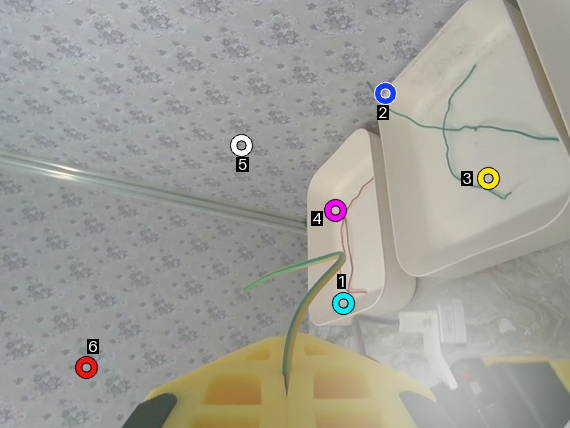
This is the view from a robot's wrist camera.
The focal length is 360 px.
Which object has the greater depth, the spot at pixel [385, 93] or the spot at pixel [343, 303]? Between the spot at pixel [343, 303] and the spot at pixel [385, 93], the one that lies farther from the camera is the spot at pixel [343, 303].
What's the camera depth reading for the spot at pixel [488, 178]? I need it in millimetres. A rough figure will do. The camera is separated from the spot at pixel [488, 178] by 505 mm.
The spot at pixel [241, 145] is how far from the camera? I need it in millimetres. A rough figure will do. The distance between the camera and the spot at pixel [241, 145] comes out to 815 mm.
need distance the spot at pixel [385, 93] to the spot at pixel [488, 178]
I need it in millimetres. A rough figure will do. The Euclidean distance from the spot at pixel [385, 93] to the spot at pixel [488, 178] measures 249 mm.
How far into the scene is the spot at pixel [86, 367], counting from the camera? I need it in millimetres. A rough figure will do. In this image, the depth of the spot at pixel [86, 367] is roughly 731 mm.
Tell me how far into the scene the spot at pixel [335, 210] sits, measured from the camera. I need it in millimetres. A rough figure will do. The depth of the spot at pixel [335, 210] is 885 mm.
